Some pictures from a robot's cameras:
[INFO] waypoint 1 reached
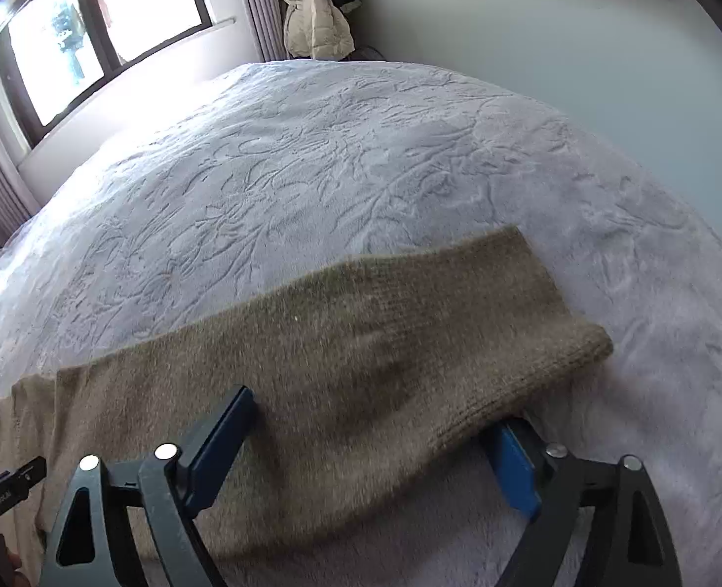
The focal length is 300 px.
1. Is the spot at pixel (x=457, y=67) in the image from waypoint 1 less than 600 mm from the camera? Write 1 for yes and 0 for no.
0
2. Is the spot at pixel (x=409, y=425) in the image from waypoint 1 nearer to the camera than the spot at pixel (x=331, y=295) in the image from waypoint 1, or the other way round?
spot at pixel (x=409, y=425) in the image from waypoint 1
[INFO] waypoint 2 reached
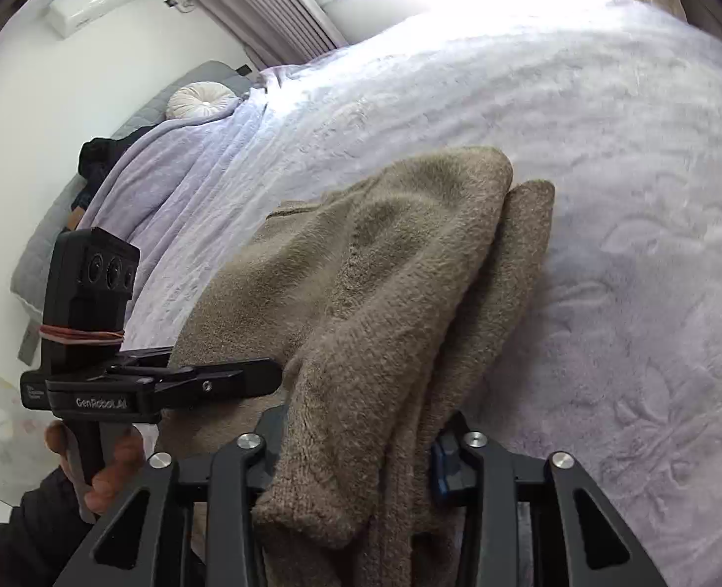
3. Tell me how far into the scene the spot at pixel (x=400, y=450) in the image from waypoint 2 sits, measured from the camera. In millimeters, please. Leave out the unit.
71
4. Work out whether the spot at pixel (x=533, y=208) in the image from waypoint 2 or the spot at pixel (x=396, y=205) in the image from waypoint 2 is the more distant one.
spot at pixel (x=396, y=205) in the image from waypoint 2
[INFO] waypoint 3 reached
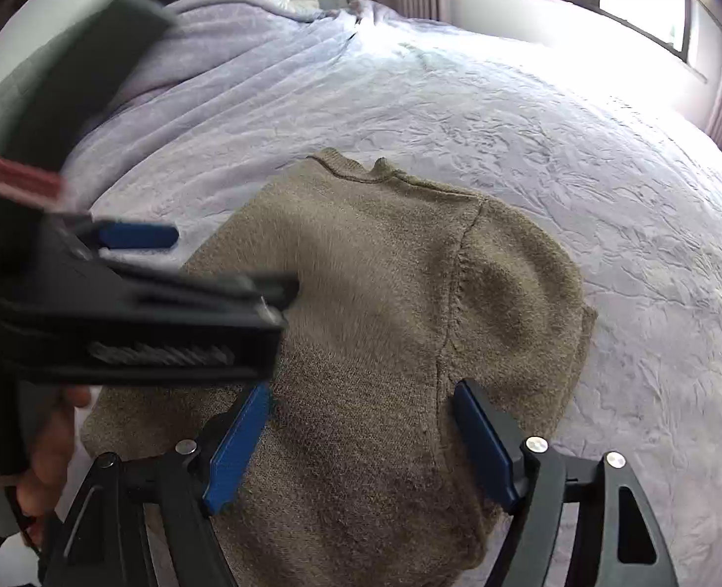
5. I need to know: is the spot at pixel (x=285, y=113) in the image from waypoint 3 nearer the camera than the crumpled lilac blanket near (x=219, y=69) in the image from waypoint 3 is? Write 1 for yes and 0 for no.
1
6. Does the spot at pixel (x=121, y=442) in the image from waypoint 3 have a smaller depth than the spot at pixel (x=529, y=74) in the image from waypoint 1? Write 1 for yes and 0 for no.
1
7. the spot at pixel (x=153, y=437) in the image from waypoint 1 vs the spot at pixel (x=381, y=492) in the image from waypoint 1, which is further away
spot at pixel (x=153, y=437) in the image from waypoint 1
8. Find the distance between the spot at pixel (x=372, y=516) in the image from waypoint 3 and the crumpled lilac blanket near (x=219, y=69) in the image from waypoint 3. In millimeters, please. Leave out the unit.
792
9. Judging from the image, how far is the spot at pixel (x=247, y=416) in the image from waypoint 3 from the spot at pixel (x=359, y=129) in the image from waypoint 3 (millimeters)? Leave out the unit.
329
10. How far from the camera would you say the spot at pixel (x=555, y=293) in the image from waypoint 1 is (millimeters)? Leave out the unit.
108
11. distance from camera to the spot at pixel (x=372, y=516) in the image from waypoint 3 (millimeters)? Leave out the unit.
89
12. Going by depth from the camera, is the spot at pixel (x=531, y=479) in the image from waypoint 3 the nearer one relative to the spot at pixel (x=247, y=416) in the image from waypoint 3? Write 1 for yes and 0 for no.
1
